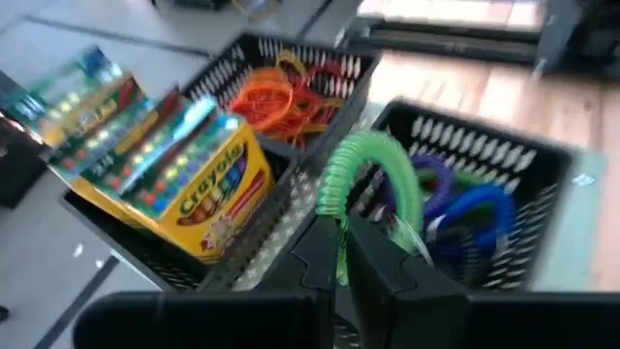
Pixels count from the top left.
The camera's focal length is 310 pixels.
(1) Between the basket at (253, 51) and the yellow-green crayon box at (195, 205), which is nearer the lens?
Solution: The yellow-green crayon box.
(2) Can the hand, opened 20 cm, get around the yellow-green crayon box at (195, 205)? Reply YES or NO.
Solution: YES.
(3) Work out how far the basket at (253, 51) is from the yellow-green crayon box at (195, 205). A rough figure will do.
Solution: 21 cm.
